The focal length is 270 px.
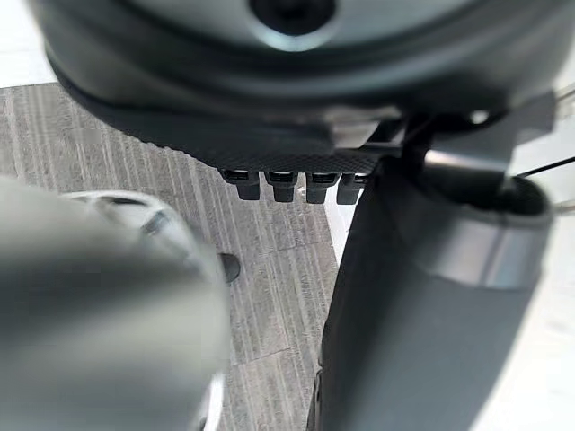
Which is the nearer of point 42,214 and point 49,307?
point 49,307

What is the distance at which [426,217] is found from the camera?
4.1cm

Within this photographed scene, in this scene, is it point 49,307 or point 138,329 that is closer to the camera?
point 49,307

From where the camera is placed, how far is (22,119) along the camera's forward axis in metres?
0.505

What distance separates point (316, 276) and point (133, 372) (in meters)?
0.525

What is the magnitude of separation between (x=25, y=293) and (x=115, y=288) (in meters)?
0.028

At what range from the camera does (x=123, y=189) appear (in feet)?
1.748

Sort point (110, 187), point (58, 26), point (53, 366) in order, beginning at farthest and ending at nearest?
1. point (110, 187)
2. point (53, 366)
3. point (58, 26)

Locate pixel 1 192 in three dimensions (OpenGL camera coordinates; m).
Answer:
(-0.116, 0.015, -0.101)

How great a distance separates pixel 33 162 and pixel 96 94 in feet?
2.156

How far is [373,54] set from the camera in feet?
0.132

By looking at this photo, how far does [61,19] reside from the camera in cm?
4.0

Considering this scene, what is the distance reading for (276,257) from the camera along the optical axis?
582mm

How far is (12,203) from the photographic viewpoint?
0.098 meters

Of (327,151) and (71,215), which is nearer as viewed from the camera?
(327,151)

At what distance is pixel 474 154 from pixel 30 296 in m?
0.111

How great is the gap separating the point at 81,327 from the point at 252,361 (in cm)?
54.3

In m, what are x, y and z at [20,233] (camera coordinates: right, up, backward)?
(-0.093, -0.001, -0.088)

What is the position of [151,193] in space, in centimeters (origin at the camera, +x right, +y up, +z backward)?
(-29.9, 7.4, -54.3)

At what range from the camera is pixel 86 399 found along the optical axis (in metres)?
0.067

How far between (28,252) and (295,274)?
1.703ft

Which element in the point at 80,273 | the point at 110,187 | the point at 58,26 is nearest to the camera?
the point at 58,26

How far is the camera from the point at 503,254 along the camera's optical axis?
0.039 meters
